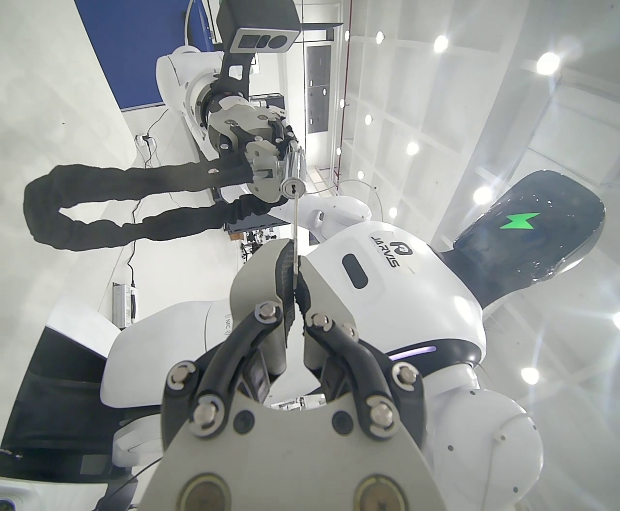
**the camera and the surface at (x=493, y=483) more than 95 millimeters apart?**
Yes.

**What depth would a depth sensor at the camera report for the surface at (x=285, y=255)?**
Close to 114 millimeters.

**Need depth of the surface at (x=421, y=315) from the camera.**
Approximately 297 millimeters.

